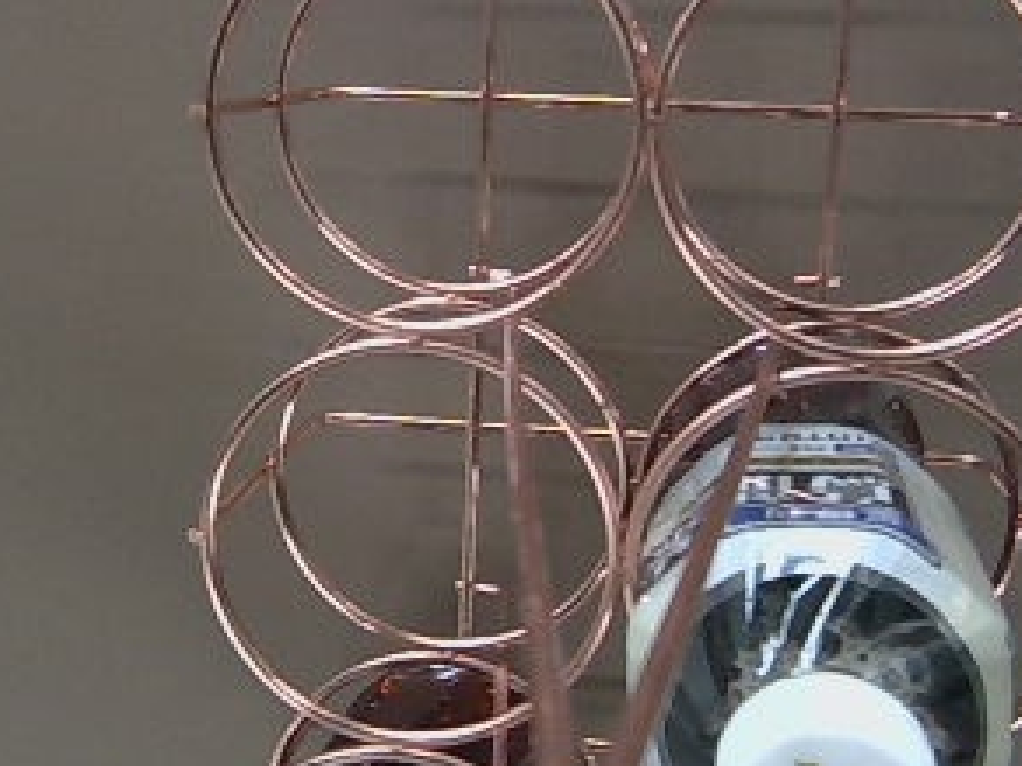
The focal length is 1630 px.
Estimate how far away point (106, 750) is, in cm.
49.1
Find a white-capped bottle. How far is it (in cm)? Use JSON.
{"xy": [834, 732], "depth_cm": 23.2}
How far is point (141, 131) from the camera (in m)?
0.469
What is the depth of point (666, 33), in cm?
44.5
